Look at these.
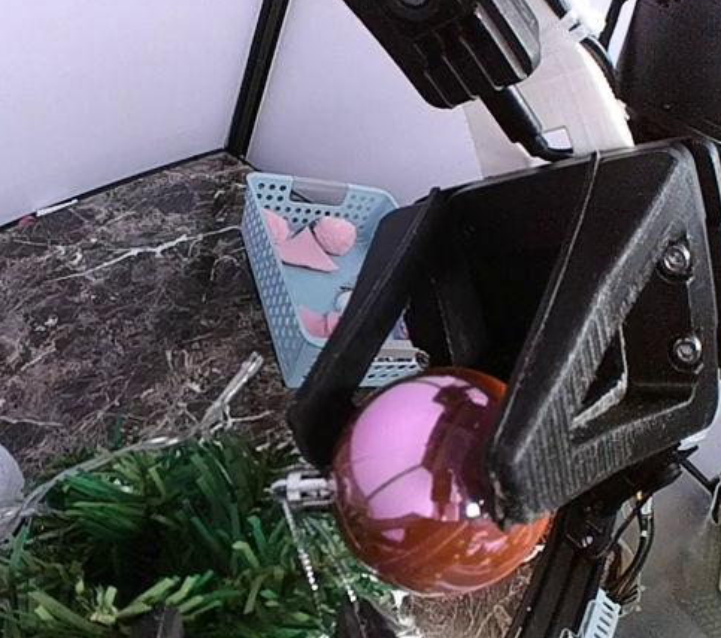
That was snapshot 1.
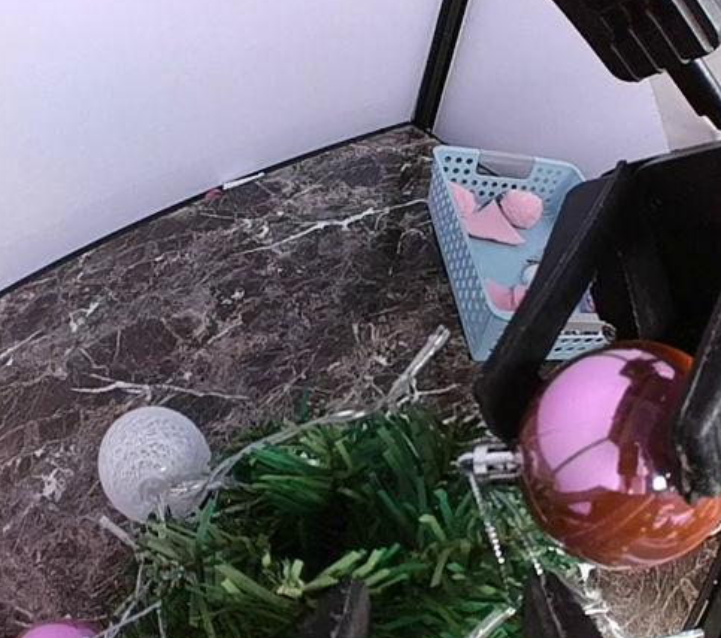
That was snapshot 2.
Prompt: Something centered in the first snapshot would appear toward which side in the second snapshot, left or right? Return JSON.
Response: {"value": "right"}

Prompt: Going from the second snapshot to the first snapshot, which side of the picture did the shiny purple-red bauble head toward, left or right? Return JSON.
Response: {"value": "left"}

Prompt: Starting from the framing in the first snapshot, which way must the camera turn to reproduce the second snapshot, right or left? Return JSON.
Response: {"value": "left"}

